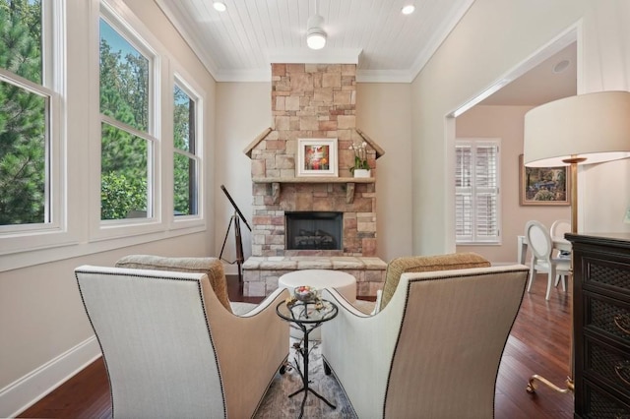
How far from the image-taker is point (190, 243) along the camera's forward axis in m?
3.82

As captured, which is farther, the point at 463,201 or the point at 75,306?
the point at 463,201

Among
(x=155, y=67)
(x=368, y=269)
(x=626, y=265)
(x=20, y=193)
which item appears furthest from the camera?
(x=368, y=269)

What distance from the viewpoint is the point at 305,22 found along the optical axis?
347 cm

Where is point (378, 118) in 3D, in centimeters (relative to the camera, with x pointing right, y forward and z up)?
(105, 479, 150)

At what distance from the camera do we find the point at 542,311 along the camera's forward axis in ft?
10.1

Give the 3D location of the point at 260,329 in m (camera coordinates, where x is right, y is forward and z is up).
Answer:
(-0.28, 1.48, -0.61)

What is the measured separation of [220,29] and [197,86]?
0.78 metres

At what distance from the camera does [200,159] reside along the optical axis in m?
4.24

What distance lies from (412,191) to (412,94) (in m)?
1.56

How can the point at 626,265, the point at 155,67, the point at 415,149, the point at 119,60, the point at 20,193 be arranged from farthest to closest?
the point at 415,149 > the point at 155,67 > the point at 119,60 > the point at 20,193 > the point at 626,265

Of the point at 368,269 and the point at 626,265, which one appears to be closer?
the point at 626,265

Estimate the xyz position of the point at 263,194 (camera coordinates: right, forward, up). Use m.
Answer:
(-0.75, 4.25, 0.22)

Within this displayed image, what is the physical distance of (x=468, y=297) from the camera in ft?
3.61

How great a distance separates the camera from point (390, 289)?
1.27 m

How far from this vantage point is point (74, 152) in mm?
1927

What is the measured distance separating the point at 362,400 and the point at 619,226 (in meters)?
1.65

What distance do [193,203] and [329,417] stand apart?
342 centimetres

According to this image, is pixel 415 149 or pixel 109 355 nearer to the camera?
pixel 109 355

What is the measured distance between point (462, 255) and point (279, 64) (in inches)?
153

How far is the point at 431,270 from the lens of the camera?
3.92 feet

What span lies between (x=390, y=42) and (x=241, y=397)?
4220 millimetres

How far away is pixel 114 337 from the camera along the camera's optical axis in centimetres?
119
